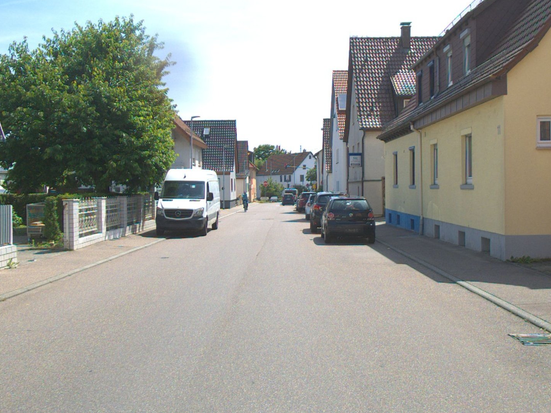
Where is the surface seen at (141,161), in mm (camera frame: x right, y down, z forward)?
(-5144, -1662, 23906)

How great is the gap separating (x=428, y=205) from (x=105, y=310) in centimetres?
1406

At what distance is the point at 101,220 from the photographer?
20.8 meters

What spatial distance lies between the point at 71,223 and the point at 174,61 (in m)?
10.6

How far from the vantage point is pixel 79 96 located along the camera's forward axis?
2139cm

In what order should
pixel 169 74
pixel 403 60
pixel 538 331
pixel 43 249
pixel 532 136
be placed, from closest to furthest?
pixel 538 331
pixel 532 136
pixel 43 249
pixel 169 74
pixel 403 60

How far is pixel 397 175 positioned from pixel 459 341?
20570mm

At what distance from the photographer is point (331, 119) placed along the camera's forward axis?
2362 inches

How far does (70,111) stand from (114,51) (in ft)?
9.80

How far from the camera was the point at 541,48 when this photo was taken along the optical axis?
13213 mm

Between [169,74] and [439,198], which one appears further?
[169,74]

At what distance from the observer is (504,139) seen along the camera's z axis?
43.6 feet

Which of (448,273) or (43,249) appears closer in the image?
(448,273)

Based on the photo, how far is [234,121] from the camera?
72.0m

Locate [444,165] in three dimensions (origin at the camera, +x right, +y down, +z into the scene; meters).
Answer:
(5.03, -1.16, 18.45)

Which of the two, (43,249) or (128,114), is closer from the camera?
(43,249)

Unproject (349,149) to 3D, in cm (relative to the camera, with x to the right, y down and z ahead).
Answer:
(535, -393, 4459)

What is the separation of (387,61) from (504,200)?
27.4 metres

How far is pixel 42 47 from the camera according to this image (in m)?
24.6

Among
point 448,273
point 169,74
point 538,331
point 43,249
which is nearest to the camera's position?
point 538,331

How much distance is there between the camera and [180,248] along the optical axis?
1893 centimetres

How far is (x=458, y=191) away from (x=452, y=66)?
463 centimetres

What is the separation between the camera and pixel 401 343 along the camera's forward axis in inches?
256
